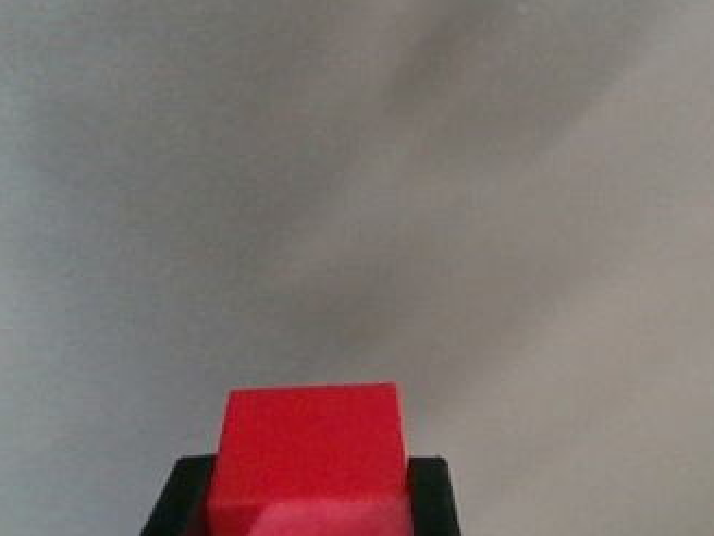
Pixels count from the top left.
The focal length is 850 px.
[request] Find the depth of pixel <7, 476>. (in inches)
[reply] 12 inches.
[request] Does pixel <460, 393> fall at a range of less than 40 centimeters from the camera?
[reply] Yes.
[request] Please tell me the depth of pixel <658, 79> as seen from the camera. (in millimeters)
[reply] 222 millimeters.
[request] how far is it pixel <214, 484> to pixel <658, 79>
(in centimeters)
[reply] 15 centimeters.
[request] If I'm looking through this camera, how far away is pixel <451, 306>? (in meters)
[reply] 0.27 meters.
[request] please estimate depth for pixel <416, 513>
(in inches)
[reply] 6 inches.
